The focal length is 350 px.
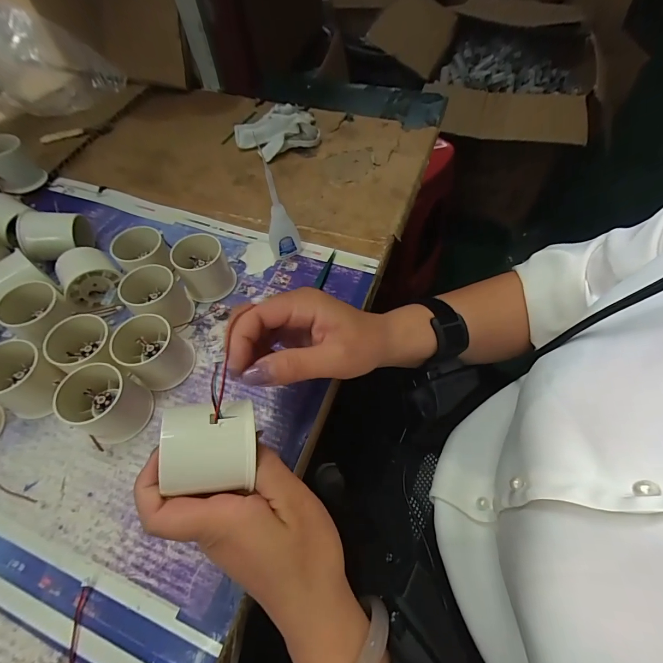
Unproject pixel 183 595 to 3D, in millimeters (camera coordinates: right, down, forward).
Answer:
(-103, 184, 242)

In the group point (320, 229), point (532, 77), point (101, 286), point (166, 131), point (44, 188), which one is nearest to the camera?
point (101, 286)

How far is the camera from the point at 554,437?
20.7 cm

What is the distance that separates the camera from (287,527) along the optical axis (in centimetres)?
18.6

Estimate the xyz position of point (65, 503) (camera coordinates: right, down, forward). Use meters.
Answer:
(-0.210, 0.136, 0.274)

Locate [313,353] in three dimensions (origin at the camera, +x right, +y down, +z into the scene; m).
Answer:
(-0.011, 0.013, 0.217)

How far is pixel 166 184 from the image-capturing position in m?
0.484

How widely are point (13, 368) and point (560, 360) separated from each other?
444 millimetres

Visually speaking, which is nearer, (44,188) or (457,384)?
(457,384)

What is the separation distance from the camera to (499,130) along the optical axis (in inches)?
38.92

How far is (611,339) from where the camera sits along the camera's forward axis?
0.677 feet

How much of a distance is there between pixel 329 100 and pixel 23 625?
77.5 centimetres

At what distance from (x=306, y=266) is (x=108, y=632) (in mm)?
344

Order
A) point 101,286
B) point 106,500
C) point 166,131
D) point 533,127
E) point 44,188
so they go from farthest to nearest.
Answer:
point 533,127 > point 166,131 > point 44,188 > point 101,286 > point 106,500

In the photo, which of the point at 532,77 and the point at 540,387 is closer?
the point at 540,387

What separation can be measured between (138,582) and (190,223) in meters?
0.374

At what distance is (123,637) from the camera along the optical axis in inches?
9.02

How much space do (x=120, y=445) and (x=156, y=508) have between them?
144 mm

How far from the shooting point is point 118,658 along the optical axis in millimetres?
224

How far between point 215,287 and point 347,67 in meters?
0.985

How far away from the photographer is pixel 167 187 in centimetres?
48.1

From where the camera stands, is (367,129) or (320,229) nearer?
(320,229)

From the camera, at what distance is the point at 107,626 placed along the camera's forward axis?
0.233 m
